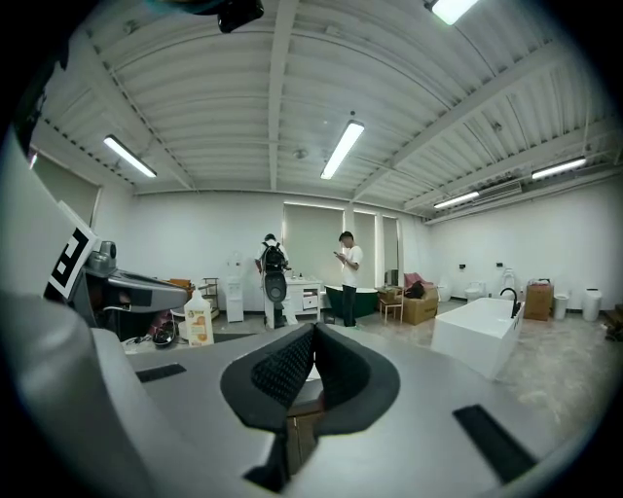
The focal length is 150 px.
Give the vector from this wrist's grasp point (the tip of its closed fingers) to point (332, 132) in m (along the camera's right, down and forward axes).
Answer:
(0.255, -1.737, 1.646)

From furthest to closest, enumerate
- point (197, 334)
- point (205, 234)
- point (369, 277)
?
point (369, 277), point (205, 234), point (197, 334)

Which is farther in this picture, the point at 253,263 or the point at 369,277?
the point at 369,277

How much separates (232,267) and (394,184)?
3.98 m

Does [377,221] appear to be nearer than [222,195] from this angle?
No

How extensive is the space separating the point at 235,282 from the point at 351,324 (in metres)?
2.22

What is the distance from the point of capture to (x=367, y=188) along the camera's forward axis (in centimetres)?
294.6

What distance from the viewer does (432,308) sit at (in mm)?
2481

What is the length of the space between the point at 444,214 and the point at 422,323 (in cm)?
379.3

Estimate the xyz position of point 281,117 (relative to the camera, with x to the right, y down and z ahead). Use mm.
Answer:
(-420, -1707, 1466)

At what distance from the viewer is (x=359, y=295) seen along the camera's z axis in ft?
9.70

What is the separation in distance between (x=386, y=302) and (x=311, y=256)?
79.13 inches

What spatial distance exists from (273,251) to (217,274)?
5.395 feet

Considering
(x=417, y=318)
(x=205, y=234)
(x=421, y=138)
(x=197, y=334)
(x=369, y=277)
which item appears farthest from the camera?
(x=369, y=277)

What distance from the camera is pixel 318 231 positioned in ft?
11.89

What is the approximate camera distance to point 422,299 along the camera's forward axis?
8.221ft

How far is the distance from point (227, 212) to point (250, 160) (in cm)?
135.1

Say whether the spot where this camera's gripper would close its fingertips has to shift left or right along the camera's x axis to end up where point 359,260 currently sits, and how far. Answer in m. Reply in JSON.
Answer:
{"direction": "right", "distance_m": 0.726}

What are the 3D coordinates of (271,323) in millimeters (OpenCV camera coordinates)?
(-742, 1220, 2305)

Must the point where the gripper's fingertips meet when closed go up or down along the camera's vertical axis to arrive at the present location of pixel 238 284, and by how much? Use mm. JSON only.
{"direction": "down", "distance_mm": 582}

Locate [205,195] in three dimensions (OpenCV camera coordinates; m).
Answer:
(-2.589, -1.345, 2.916)

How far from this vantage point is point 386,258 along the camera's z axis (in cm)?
412.2

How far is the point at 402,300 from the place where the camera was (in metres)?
2.46

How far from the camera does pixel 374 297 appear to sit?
10.335ft

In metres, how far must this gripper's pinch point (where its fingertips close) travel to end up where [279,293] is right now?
2.28

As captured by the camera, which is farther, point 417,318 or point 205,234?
point 205,234

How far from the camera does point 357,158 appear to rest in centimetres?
199.1
